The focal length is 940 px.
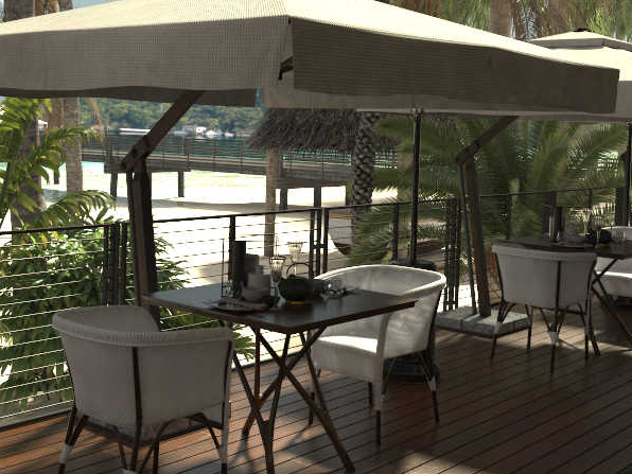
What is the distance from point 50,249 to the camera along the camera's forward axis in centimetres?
1187

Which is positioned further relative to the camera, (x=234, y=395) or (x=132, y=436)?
(x=234, y=395)

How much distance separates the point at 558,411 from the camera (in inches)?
211

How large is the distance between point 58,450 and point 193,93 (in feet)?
5.95

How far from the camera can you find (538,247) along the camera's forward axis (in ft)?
22.3

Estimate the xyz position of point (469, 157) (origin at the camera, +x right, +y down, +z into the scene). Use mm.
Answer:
(1227, -639, 7522)

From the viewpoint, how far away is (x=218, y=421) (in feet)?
13.0

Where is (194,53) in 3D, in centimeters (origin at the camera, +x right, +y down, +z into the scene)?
(-38, -58, 292)

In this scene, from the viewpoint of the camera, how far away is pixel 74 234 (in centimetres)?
1187

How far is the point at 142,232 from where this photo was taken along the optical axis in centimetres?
493

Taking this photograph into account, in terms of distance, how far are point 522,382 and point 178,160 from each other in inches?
1510

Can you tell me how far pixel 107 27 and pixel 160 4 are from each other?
504 mm

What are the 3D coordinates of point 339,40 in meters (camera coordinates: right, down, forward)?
(0.07, -0.60, 2.84)

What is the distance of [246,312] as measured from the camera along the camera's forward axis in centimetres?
406

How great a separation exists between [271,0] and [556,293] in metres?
3.74

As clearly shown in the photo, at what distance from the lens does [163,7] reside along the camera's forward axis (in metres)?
3.54

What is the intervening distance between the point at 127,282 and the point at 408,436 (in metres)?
6.78

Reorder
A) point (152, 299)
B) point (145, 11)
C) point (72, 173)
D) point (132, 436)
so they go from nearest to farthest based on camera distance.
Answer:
point (145, 11)
point (152, 299)
point (132, 436)
point (72, 173)

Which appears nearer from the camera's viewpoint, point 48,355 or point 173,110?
point 173,110

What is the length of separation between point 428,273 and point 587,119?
3.67 m

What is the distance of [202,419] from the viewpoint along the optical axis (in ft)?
13.1

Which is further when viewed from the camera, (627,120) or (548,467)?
(627,120)

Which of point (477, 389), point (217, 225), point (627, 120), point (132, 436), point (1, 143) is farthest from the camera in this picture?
point (217, 225)
